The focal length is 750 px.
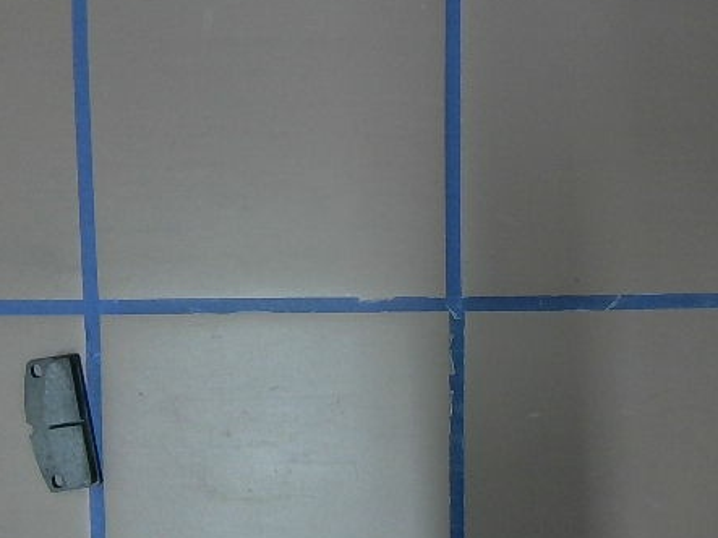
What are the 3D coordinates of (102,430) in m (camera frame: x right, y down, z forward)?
(-0.170, 0.108, 0.503)

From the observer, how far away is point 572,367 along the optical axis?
487 millimetres

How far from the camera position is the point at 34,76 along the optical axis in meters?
0.50

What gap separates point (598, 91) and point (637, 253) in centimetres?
10.7

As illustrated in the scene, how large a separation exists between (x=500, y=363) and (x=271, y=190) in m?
0.19

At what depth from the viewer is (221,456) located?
19.65 inches

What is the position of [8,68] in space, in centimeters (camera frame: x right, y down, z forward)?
(-22.6, -12.9, 50.0)

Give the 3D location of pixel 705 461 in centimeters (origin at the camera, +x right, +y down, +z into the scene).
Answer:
(22.9, 12.7, 48.4)

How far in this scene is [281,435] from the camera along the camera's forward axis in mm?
497

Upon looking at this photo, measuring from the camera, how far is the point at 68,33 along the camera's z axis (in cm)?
49.8

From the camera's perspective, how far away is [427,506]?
493 mm

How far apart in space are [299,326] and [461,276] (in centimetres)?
11.1

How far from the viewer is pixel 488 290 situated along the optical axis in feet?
1.60

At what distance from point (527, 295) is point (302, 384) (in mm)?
159

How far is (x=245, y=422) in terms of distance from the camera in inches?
19.60

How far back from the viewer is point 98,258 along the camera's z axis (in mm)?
501

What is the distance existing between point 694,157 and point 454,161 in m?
0.15

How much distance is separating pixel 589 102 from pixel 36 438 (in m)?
0.42
